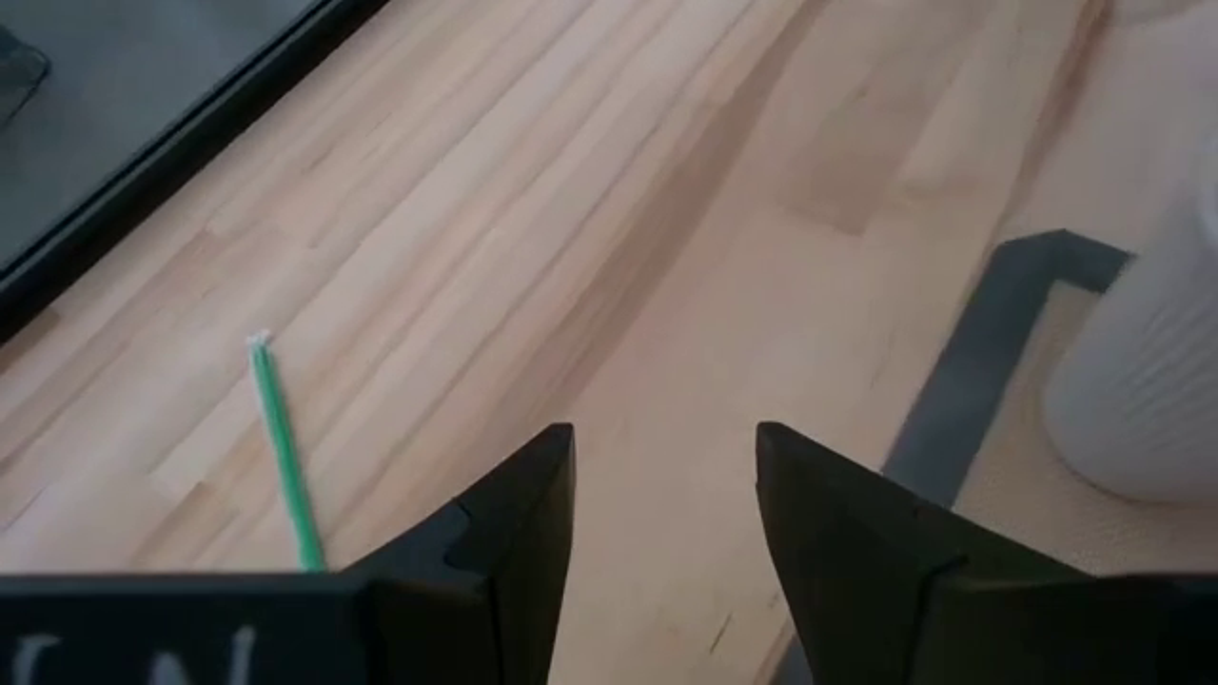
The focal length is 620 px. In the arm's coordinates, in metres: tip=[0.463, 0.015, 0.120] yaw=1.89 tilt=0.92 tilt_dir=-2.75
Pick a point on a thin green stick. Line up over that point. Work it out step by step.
Thin green stick: at (286, 457)
Spot straight below the gripper: (681, 591)
Error right in the image ≈ -0.159 m
Error up in the image ≈ 0.056 m
Image right, in the arm's axes = (cos(yaw), sin(yaw)) = (cos(1.89), sin(1.89)) = (-0.314, 0.949)
Image up, in the arm's axes = (-sin(yaw), cos(yaw)) = (-0.949, -0.314)
Move = error right × image right + error up × image up = -0.159 × (-0.314, 0.949) + 0.056 × (-0.949, -0.314) = (-0.003, -0.168) m
New position = tip + move = (0.463, 0.015) + (-0.003, -0.168) = (0.460, -0.153) m
Length of the move = √((-0.003)² + (-0.168)²) = 0.168 m
Already lined up (within 0.02 m)? 0.168 ≥ 0.02, so no
